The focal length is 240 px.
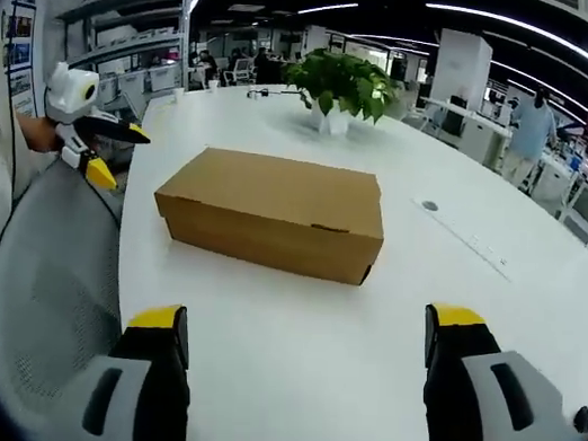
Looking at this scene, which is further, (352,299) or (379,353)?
(352,299)

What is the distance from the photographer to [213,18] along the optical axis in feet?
14.911

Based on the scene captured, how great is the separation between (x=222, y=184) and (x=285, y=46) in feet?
23.174

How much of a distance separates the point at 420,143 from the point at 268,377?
92.7 cm

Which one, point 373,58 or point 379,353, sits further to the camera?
point 373,58

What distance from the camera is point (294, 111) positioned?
98.7cm

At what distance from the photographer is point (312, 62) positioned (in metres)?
0.578

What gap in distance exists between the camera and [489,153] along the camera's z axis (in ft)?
7.179

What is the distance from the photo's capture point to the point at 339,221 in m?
0.261

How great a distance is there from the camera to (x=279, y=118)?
0.878m

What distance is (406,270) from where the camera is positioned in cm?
32.7

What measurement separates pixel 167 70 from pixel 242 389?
246.2 centimetres

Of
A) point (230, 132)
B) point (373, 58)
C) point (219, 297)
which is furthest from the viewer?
point (373, 58)

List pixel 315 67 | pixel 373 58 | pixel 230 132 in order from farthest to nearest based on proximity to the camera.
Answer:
pixel 373 58, pixel 230 132, pixel 315 67

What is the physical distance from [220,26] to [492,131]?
6.928m

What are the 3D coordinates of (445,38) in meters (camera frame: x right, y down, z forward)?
(3.363, -4.016, 3.307)

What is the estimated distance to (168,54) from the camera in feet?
12.278

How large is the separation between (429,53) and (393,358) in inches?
264.38

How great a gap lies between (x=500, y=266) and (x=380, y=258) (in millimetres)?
269

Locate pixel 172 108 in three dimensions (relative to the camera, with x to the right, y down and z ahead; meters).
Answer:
(-0.639, -0.565, 1.021)

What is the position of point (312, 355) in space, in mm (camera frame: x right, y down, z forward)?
(18, 147, 228)

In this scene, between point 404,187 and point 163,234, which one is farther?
point 404,187

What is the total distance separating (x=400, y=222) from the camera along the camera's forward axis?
41.6 centimetres
